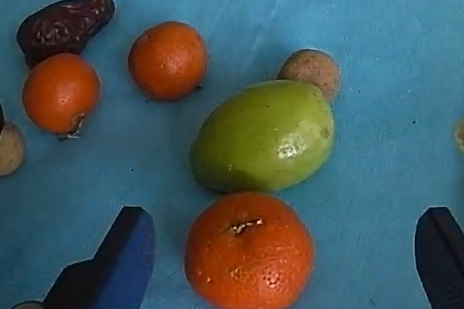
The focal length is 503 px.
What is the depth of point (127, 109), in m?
0.216
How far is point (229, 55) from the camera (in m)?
0.232
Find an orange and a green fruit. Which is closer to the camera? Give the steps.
Orange: at (248, 255), depth ≈ 13.5 cm
Green fruit: at (262, 137), depth ≈ 16.6 cm
Compare the depths: 13.5 < 16.6
Closer to the camera: orange
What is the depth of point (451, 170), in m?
0.178
